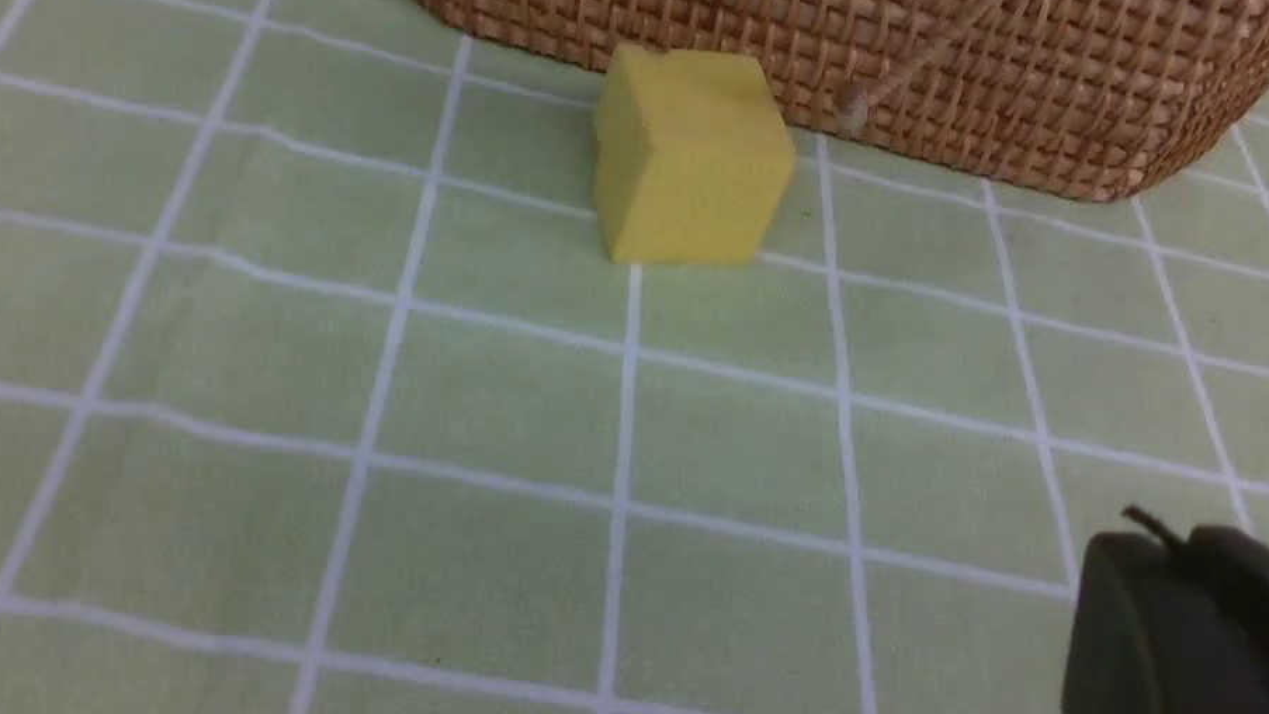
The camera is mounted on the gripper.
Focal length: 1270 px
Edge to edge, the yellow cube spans 0.045 m.
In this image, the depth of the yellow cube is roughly 0.264 m.
